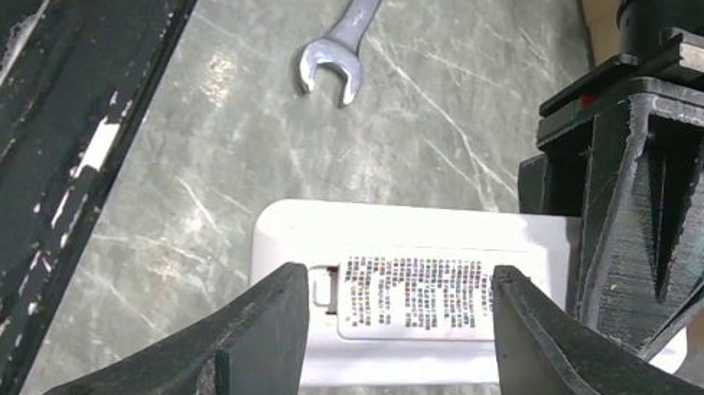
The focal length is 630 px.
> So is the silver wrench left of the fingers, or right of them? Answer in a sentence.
Pretty sure it's left.
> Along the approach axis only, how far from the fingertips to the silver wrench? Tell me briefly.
Still 28.2 centimeters.
